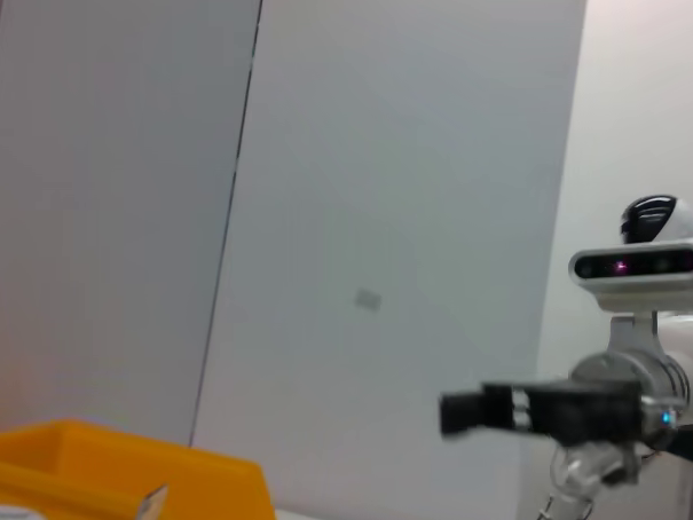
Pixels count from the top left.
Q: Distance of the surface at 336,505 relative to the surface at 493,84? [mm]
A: roughly 525 millimetres
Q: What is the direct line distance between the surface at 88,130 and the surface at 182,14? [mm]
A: roughly 191 millimetres
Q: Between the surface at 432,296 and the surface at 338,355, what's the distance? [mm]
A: roughly 132 millimetres
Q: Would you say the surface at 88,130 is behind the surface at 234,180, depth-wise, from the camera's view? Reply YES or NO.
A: NO
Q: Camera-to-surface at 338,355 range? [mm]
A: roughly 831 millimetres
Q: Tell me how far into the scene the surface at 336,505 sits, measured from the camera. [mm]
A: roughly 815 millimetres
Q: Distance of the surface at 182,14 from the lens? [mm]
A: roughly 726 millimetres
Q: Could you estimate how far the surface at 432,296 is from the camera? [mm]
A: roughly 815 millimetres
